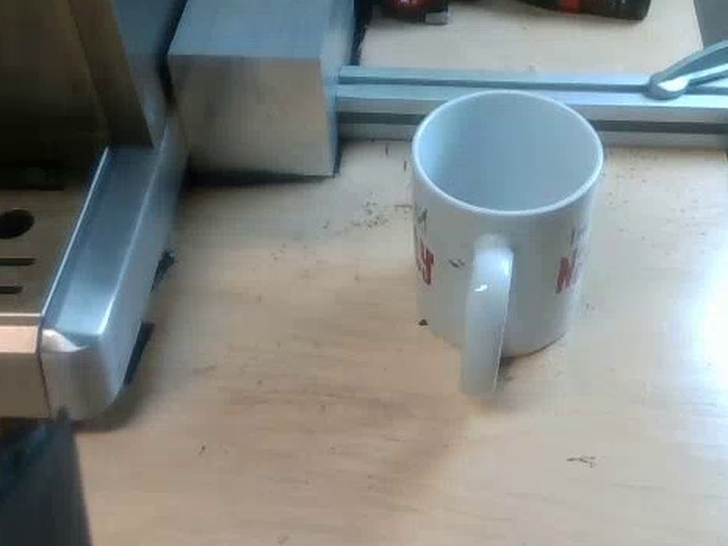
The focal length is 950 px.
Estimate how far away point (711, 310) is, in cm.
47.4
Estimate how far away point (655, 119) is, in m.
0.542
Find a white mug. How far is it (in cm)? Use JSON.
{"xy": [506, 227], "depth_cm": 38.6}
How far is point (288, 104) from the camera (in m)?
0.498
